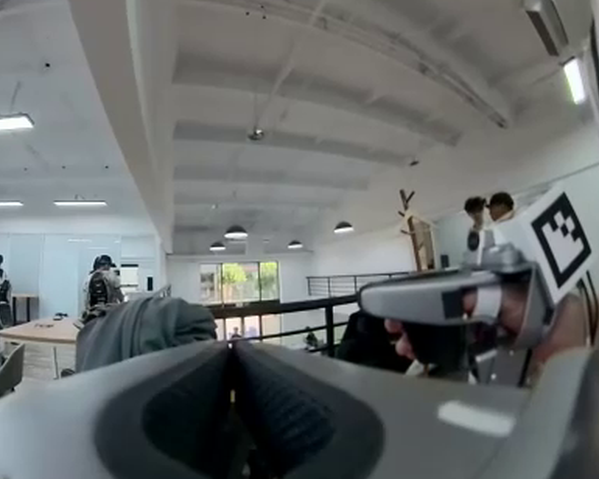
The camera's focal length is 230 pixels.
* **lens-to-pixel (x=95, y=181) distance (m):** 3.97
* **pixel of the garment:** (x=142, y=330)
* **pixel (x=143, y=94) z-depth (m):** 0.98
